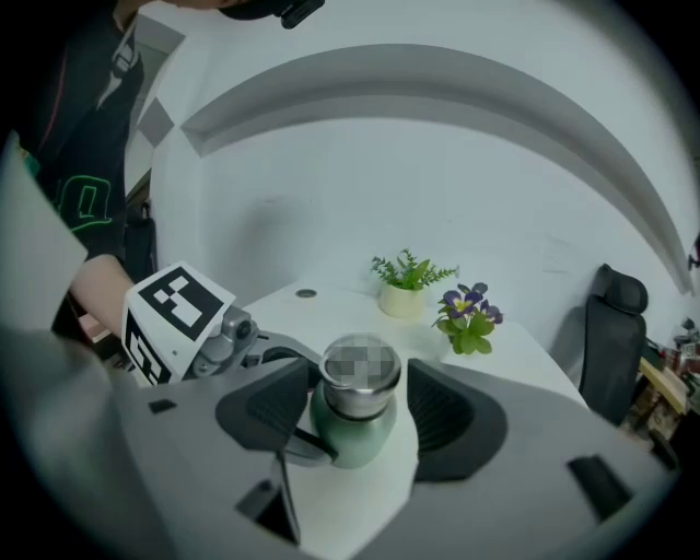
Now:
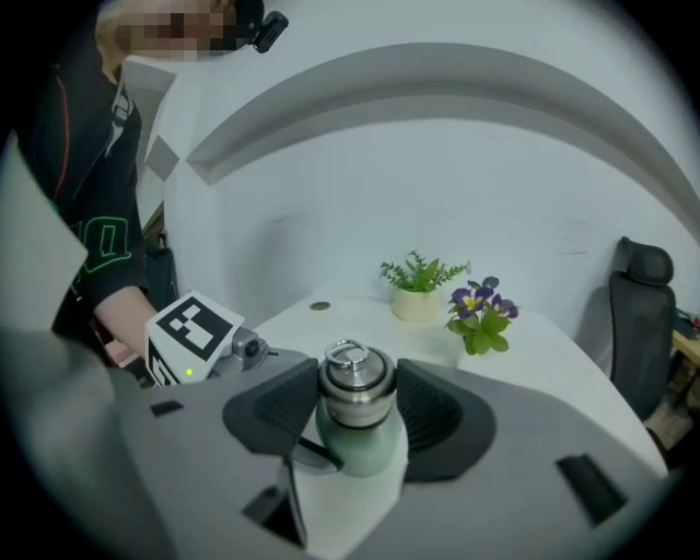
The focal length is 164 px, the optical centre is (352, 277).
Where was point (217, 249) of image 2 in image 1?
[202, 225]
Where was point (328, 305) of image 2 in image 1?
[314, 293]
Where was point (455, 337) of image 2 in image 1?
[440, 336]
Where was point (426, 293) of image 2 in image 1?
[414, 291]
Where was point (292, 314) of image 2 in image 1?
[277, 299]
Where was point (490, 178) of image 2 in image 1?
[489, 190]
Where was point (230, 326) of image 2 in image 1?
[220, 303]
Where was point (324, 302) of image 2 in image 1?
[310, 290]
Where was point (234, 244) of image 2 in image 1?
[222, 221]
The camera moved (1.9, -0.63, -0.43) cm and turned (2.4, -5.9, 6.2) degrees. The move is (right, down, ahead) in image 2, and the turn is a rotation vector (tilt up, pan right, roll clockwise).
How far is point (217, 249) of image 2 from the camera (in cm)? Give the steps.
In image 1: (202, 225)
Lens distortion: too large to triangulate
Estimated depth: about 79.1 cm
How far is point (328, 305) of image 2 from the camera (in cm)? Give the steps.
In image 1: (314, 293)
Lens distortion: small
Corrected for the turn = (314, 293) rotated by (-2.4, 5.9, -6.2) degrees = (334, 303)
Shift in x = 334 - 328 = 6 px, too small to triangulate
Estimated depth: about 52.5 cm
